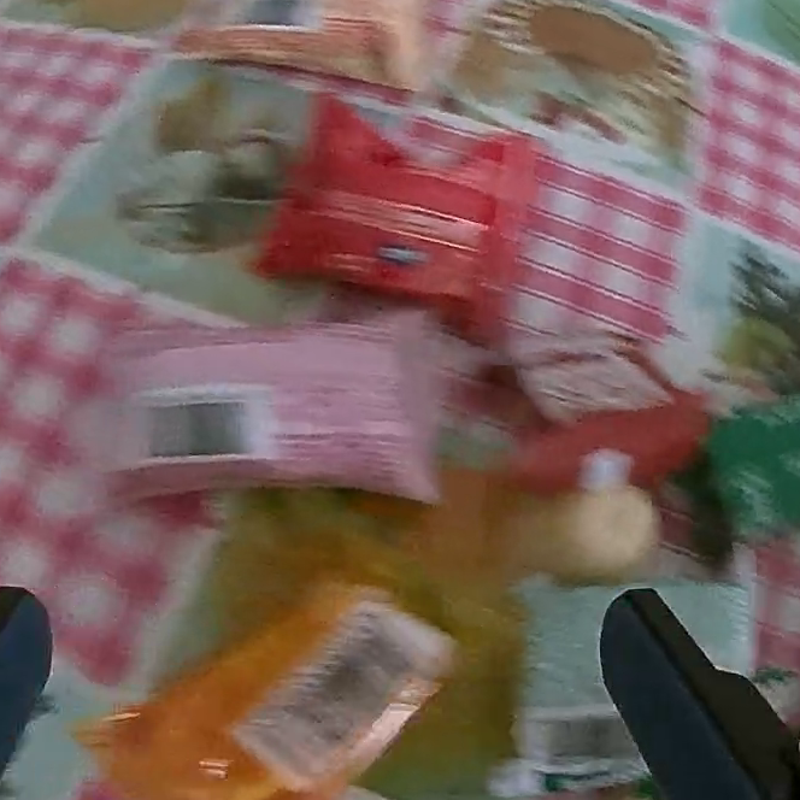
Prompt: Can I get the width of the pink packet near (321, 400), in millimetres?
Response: 44 millimetres

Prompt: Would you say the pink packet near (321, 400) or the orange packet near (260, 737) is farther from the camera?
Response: the pink packet

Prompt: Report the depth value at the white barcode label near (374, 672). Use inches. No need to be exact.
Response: 6 inches

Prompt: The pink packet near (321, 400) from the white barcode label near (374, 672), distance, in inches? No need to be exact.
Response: 3 inches

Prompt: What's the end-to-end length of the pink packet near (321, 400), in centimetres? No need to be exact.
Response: 9 centimetres

